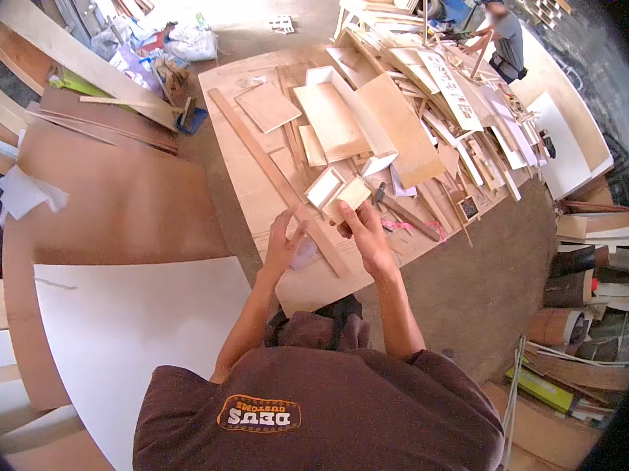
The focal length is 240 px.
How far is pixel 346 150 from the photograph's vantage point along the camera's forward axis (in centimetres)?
86.7

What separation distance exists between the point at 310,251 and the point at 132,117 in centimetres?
155.4

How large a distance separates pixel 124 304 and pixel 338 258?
2.409 ft

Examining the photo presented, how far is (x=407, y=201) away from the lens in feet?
2.864

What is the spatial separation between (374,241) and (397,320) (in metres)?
0.139

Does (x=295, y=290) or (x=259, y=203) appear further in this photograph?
(x=259, y=203)

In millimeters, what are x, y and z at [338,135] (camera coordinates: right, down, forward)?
(97, -384, 868)

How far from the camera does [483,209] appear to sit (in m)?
0.927

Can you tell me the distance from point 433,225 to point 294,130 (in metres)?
0.661

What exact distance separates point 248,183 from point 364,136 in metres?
0.482

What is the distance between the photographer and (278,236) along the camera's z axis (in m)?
0.506

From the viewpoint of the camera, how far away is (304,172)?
0.845 meters

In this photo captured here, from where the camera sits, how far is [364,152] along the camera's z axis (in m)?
0.877

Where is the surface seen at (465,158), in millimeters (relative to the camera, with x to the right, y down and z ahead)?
(727, -355, 938)

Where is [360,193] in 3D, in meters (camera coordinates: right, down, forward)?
(0.079, -0.071, 0.400)

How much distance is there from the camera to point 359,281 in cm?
75.2

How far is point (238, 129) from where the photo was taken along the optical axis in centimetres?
85.7

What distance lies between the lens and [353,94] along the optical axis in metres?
0.865

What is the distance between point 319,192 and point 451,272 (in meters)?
1.255
